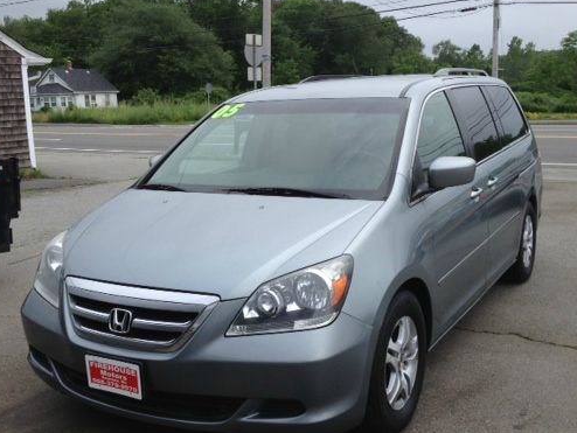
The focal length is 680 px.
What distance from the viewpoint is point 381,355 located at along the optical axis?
9.47 feet

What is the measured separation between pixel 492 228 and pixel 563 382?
3.70 ft

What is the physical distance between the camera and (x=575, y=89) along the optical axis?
156ft

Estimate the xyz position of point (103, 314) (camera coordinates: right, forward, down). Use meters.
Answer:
(-0.77, 2.81, 0.41)

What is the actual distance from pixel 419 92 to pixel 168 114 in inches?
1555

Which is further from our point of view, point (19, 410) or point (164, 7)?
point (164, 7)

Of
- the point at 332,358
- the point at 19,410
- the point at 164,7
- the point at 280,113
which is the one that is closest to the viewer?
the point at 332,358

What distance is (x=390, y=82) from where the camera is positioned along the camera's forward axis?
4.41 meters

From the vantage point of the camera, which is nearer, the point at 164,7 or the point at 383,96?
the point at 383,96

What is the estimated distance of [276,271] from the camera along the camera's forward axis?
9.01 feet

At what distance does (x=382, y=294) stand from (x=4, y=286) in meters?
4.17

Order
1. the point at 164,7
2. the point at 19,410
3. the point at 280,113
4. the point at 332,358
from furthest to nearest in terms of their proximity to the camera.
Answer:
the point at 164,7 > the point at 280,113 > the point at 19,410 > the point at 332,358

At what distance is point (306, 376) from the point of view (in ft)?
8.51

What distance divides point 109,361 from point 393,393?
1276mm

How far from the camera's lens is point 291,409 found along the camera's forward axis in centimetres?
269

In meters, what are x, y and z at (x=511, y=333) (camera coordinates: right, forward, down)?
(1.48, 4.56, 0.78)

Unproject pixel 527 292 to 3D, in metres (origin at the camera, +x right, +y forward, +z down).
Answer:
(1.92, 5.50, 0.61)

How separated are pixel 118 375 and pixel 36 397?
115cm

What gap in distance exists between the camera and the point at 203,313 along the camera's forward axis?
265cm

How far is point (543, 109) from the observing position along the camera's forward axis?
44.4 meters

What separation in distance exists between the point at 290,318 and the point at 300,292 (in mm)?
114

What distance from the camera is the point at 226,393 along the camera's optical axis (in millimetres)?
2645

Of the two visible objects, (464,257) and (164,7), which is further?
(164,7)
